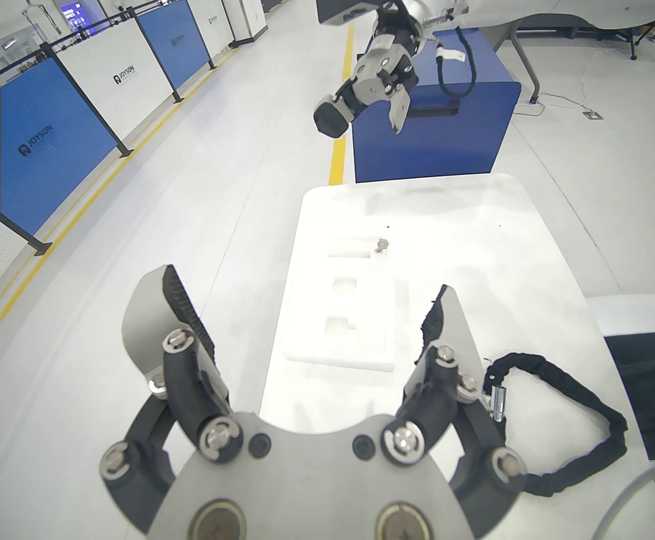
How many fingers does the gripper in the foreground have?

The gripper in the foreground has two fingers.

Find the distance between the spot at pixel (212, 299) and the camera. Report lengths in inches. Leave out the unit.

52.8

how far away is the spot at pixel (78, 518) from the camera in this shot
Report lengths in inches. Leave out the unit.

32.3

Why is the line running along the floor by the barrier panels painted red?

The line on the floor by the panels is yellow, not red.

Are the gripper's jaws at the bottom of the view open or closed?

The gripper's jaws are open, with a wide gap between them.

